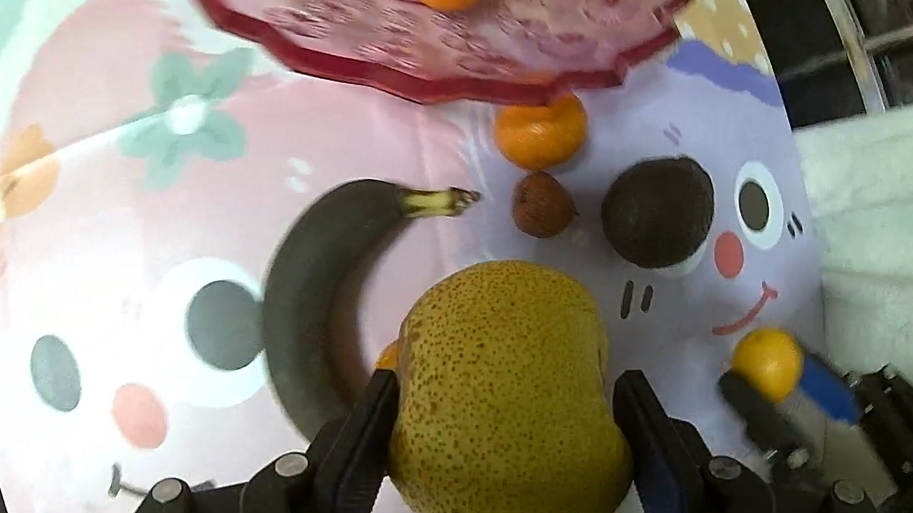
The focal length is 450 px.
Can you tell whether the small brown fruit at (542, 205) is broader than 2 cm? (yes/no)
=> Yes
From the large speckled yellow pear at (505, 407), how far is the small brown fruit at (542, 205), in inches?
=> I get 5.4 in.
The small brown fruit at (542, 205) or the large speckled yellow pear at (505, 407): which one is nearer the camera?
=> The large speckled yellow pear.
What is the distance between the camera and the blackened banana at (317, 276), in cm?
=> The blackened banana at (317, 276) sits about 16.6 cm away.
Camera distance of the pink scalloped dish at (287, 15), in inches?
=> Looks like 5.7 in.
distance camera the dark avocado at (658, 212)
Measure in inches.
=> About 7.8 in.
